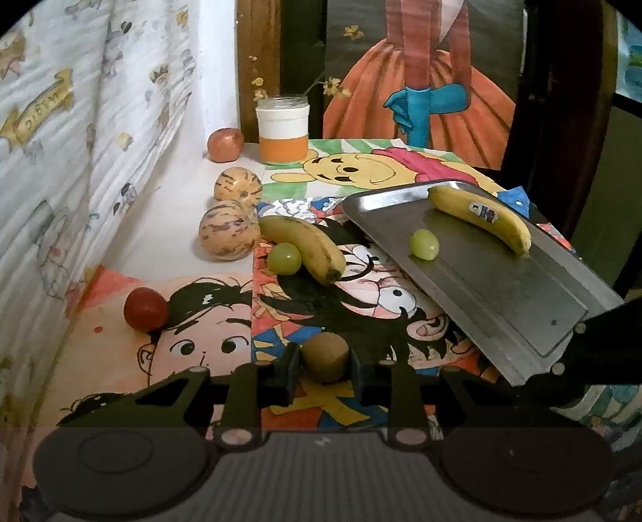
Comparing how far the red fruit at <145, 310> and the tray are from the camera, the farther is the tray.
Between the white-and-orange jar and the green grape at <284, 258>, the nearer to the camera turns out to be the green grape.
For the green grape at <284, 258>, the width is 1.0 inches.
